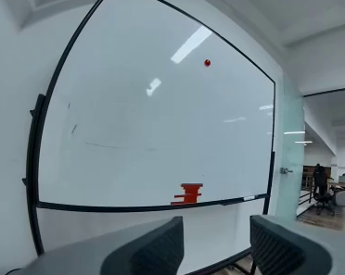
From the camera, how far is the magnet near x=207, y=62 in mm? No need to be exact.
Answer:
Around 627 mm.
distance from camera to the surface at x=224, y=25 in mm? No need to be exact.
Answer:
Around 1126 mm.
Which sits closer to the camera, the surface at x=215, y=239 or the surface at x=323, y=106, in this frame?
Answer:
The surface at x=215, y=239.
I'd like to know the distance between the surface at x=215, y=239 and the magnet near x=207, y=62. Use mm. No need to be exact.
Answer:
Around 1253 mm.
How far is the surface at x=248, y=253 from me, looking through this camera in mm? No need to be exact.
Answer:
Around 1067 mm.
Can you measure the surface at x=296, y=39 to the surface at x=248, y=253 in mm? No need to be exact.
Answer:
Around 3537 mm.
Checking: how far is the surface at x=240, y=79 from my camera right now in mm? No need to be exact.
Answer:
Around 716 mm.
